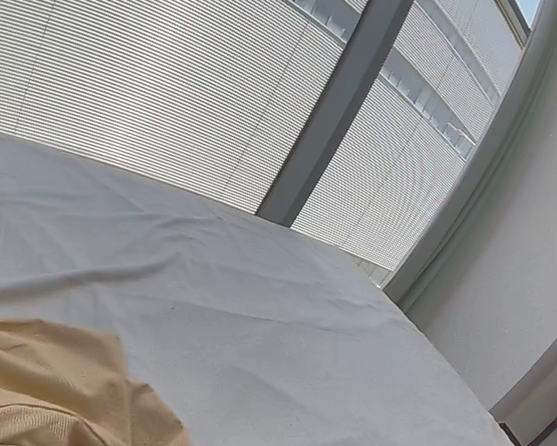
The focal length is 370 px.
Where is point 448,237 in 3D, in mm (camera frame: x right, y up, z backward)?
(950, -59, -2097)

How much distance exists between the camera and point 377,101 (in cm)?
160.6

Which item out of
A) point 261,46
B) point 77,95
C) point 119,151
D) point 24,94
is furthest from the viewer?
point 261,46

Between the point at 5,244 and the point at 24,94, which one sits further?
the point at 24,94

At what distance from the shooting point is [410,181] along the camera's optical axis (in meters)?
1.953

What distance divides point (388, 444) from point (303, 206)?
1156mm

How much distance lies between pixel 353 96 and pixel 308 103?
18.3cm

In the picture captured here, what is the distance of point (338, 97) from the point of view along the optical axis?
1538 millimetres

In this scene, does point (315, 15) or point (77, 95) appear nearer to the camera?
point (77, 95)

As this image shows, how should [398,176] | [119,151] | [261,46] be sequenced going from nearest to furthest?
[119,151], [261,46], [398,176]

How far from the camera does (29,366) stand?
203mm

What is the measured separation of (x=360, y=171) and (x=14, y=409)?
1.704 m

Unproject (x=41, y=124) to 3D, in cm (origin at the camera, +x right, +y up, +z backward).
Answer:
(-69.8, 33.8, -96.2)

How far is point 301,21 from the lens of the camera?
4.479 feet

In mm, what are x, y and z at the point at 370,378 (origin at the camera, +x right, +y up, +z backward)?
(209, -314, -762)

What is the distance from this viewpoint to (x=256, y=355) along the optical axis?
58.3 centimetres

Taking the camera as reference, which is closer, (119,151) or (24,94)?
(24,94)

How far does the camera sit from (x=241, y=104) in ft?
4.519

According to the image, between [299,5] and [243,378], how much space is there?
4.333 ft

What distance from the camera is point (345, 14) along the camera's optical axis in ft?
4.813

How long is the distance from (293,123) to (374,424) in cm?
121.1

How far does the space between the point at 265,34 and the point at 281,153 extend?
0.483m

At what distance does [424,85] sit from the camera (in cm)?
172.2
